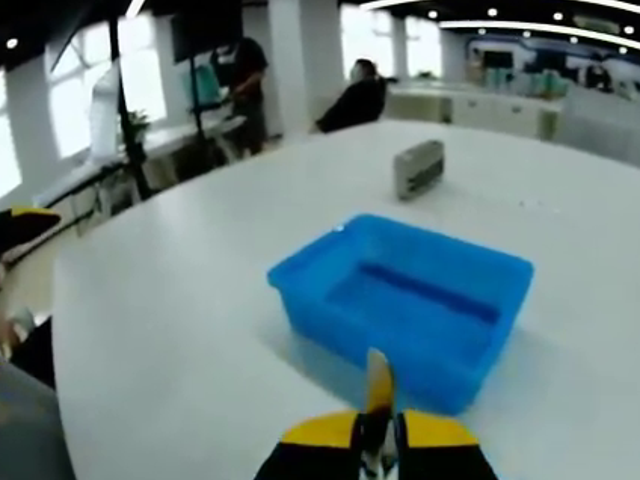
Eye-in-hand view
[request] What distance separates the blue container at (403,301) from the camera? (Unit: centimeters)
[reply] 26.5 cm.
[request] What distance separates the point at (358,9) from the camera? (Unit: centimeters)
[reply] 432.8 cm.
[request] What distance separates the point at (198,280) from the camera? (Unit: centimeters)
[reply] 34.8 cm.
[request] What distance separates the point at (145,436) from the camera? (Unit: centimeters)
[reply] 17.7 cm.
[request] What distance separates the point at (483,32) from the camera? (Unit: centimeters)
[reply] 430.0 cm.
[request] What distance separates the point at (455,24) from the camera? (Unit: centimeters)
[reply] 451.7 cm.
